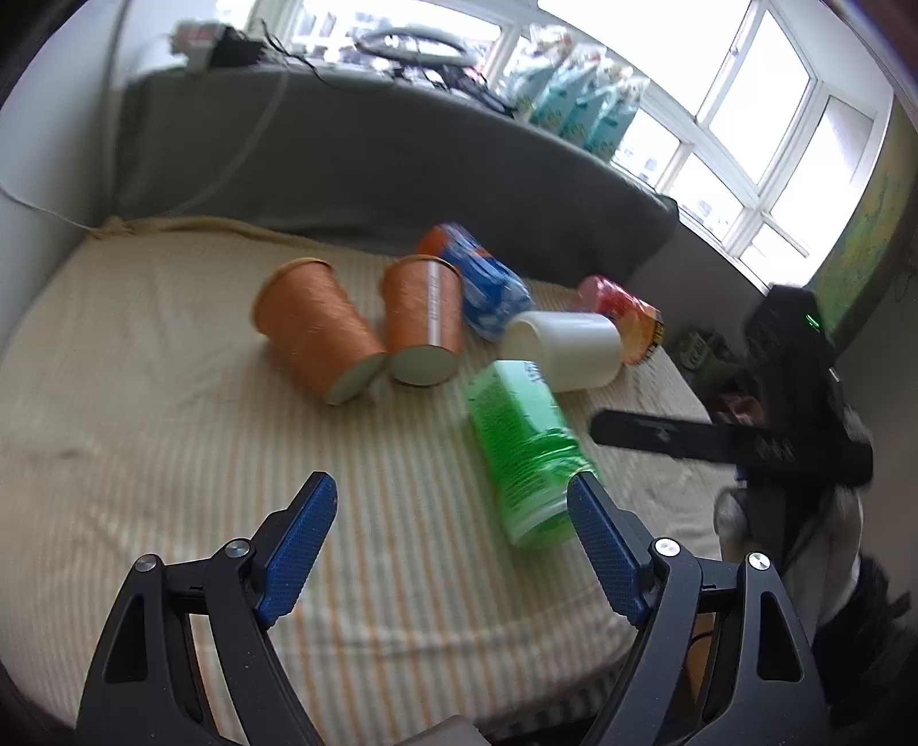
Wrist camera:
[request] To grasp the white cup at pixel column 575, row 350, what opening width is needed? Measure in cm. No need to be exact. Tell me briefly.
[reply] The estimated width of the white cup at pixel column 575, row 350 is 7 cm.
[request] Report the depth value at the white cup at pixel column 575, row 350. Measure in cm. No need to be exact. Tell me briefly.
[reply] Measured from the camera, the white cup at pixel column 575, row 350 is 27 cm away.
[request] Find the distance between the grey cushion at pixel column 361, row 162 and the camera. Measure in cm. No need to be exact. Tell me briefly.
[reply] The grey cushion at pixel column 361, row 162 is at a depth of 33 cm.
